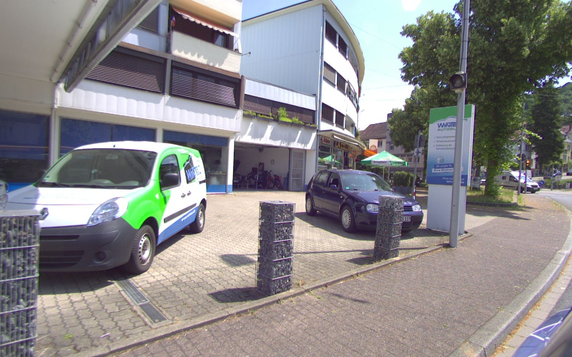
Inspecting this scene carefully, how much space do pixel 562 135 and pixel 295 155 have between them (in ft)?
273

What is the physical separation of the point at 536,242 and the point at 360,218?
3.93 metres

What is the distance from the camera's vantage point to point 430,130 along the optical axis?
27.0ft

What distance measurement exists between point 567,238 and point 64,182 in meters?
10.7

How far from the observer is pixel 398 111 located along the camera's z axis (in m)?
40.8

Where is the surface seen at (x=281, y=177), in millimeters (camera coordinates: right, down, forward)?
(-290, -43, 21859)

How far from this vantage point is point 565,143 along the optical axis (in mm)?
73824

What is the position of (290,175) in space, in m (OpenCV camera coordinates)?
(0.29, -0.18, 19.81)

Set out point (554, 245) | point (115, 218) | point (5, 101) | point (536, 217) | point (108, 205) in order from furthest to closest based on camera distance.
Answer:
point (536, 217) → point (5, 101) → point (554, 245) → point (108, 205) → point (115, 218)

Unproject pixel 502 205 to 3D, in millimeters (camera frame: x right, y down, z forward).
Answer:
(10109, 1208, 14877)

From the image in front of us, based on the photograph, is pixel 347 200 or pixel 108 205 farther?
pixel 347 200

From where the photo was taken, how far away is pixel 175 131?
47.0 feet

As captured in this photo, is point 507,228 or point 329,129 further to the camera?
point 329,129

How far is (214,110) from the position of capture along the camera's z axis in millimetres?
14706

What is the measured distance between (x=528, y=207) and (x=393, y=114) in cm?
2790

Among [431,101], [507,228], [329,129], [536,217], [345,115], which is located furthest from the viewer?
[345,115]

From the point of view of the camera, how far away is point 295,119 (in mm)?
18998

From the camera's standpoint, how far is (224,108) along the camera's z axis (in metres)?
15.0

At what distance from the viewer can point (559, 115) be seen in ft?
247

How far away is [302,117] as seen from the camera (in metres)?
20.1

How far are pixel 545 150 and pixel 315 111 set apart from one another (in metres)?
79.8

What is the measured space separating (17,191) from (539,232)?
37.1ft

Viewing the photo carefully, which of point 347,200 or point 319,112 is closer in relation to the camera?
point 347,200
